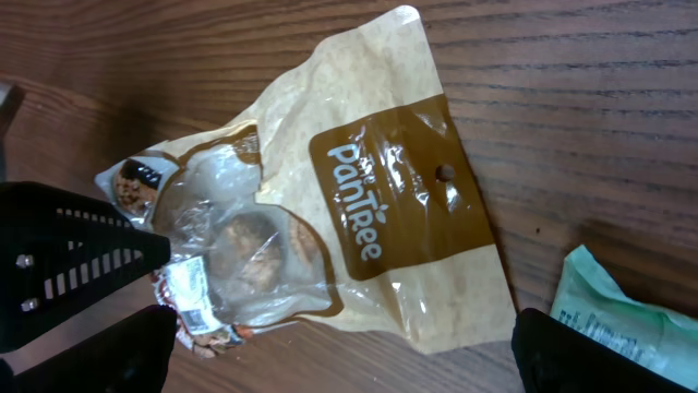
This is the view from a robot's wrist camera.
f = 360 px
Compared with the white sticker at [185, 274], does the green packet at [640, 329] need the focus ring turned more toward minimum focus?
yes
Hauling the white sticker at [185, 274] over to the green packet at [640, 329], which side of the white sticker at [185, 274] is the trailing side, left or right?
left
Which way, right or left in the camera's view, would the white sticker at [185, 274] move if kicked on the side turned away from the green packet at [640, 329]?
right
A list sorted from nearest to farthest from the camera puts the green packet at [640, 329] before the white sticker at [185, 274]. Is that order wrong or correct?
correct
